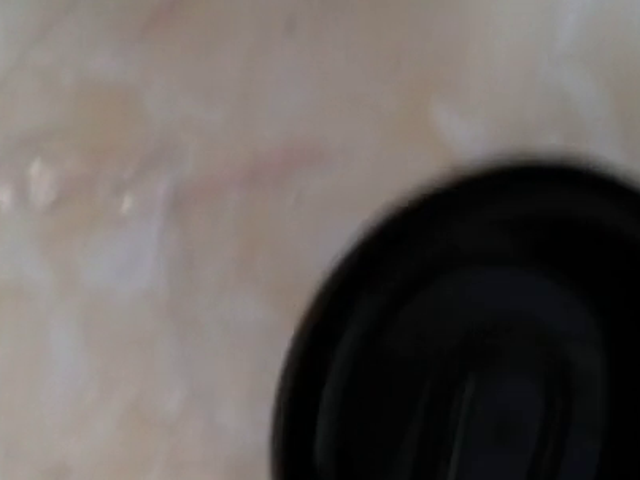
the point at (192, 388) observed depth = 14 cm.
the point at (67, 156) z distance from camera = 13 cm.
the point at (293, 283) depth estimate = 14 cm.
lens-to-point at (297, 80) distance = 14 cm.
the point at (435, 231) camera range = 14 cm.
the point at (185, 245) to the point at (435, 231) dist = 4 cm.
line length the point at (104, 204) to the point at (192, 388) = 4 cm.
